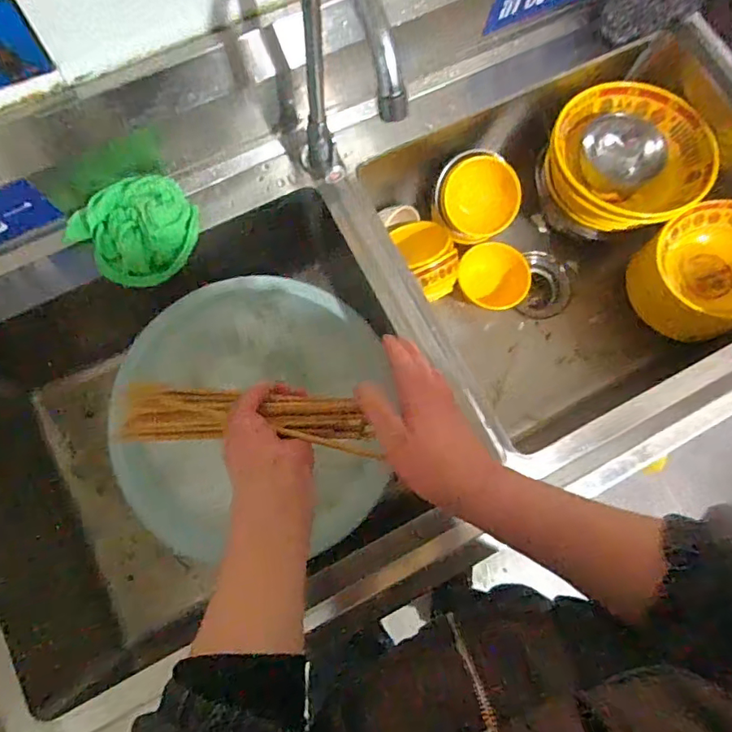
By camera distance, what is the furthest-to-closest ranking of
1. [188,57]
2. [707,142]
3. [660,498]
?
[660,498] > [707,142] > [188,57]

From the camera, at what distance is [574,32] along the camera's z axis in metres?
0.690

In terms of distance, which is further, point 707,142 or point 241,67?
point 707,142

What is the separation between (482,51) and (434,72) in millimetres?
72

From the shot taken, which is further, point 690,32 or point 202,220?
point 690,32

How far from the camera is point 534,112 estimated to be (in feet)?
2.477

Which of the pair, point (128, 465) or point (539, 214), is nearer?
point (128, 465)

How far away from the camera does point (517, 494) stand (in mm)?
366

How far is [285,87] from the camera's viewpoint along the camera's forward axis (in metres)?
0.587

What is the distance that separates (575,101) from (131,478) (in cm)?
80.0

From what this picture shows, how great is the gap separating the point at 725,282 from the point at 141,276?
0.778 meters

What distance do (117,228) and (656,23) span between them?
0.744 meters

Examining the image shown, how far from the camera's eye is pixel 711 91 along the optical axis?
0.738 meters

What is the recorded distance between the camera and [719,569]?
30.1 cm

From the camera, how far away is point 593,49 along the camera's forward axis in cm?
70.1

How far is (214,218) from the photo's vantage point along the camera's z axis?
0.621 metres

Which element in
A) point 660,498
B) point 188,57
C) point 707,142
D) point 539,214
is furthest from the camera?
point 660,498

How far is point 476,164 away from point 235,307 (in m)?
0.397

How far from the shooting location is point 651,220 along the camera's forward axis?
726mm

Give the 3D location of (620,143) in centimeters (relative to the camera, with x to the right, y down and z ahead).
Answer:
(37.3, -32.8, 76.1)

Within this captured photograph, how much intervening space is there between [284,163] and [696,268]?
589 millimetres

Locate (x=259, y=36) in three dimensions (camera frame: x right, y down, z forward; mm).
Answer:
(-113, -349, 538)

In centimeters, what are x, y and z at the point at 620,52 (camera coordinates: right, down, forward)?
(34.9, -43.2, 71.0)
